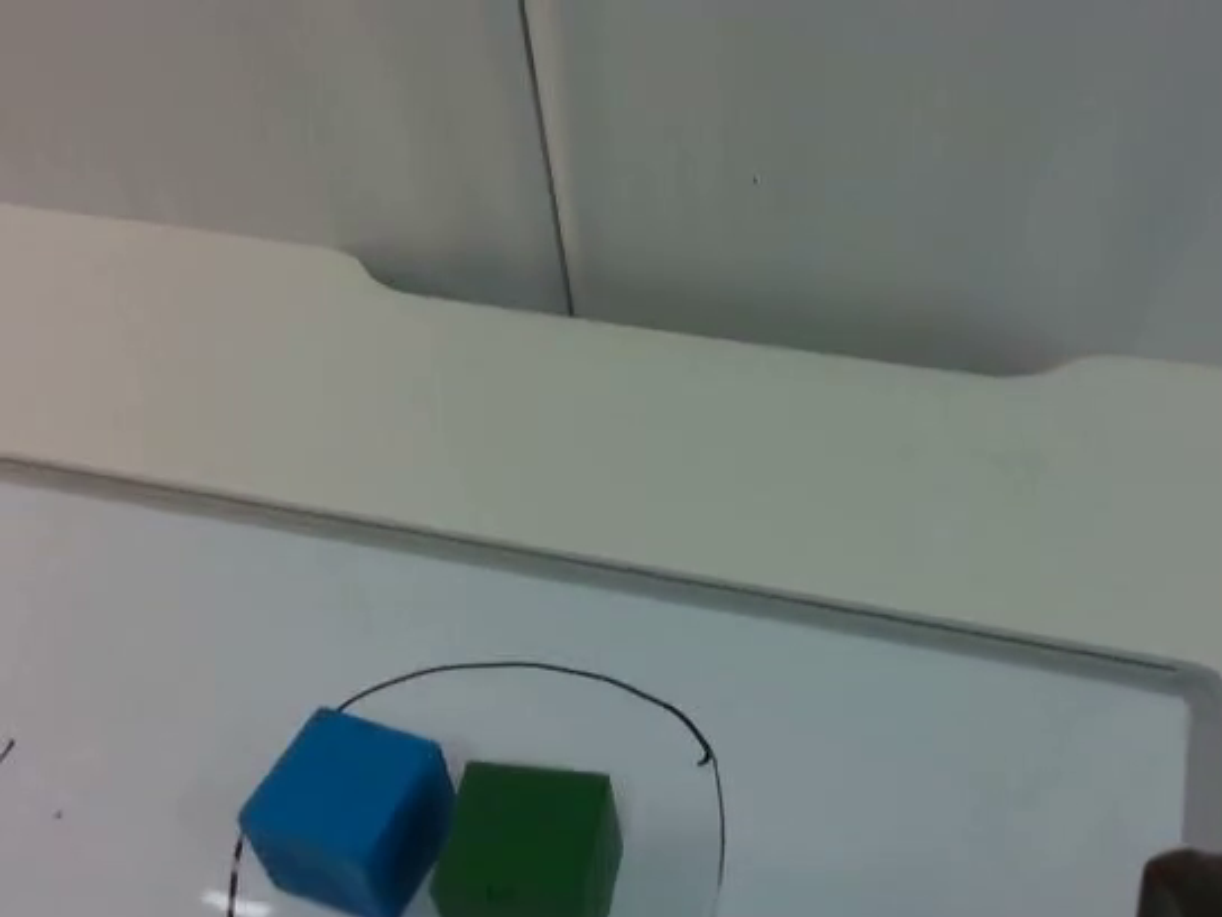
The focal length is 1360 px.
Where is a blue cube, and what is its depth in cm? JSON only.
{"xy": [346, 819], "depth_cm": 44.7}
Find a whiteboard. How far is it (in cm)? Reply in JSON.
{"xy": [949, 817], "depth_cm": 49.9}
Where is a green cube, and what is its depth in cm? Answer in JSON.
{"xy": [525, 873], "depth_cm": 43.1}
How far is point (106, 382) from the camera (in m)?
0.691
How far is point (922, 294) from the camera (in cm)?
69.1
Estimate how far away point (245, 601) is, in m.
0.583
